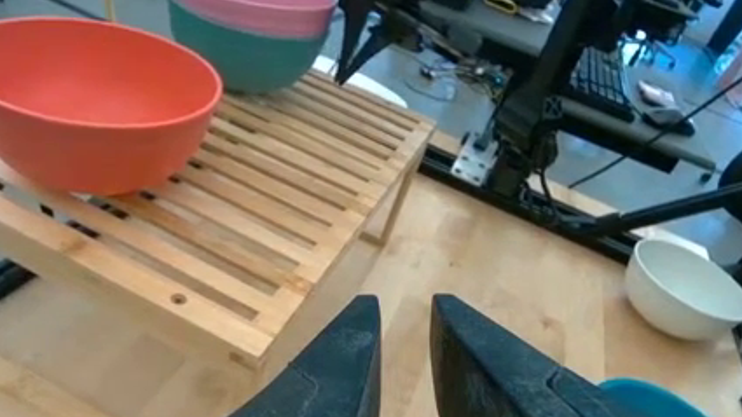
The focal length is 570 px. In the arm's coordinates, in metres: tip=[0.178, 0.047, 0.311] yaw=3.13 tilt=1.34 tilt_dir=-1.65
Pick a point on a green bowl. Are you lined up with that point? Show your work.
Green bowl: at (252, 60)
Spot straight below the gripper: below the picture
Error right in the picture ≈ -0.077 m
Error up in the picture ≈ 0.401 m
Picture right, in the arm's axes = (cos(yaw), sin(yaw)) = (cos(3.13), sin(3.13)) = (-1.000, 0.012)
Picture up, in the arm's axes = (-sin(yaw), cos(yaw)) = (-0.012, -1.000)
Move = error right * picture right + error up * picture up = -0.077 * (-1.000, 0.012) + 0.401 * (-0.012, -1.000) = (0.072, -0.402) m
New position = tip + move = (0.178, 0.047) + (0.072, -0.402) = (0.250, -0.355) m
Distance to move = sqrt(0.072^2 + (-0.402)^2) = 0.408 m
Lined up (within 0.02 m)? 0.408 >= 0.02, so no
